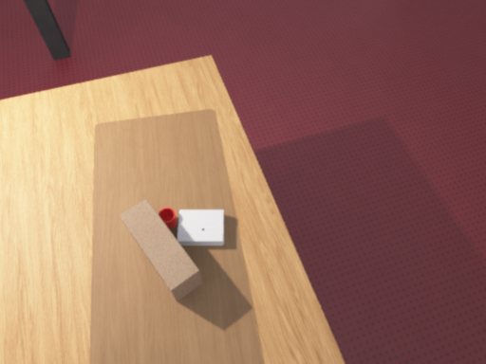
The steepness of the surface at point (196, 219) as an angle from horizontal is 0 deg.
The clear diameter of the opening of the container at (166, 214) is 28 millimetres.
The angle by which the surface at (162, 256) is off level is 0 deg.
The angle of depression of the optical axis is 58 deg.
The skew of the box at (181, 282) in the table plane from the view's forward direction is 39 deg.
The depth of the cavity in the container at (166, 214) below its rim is 30 millimetres.
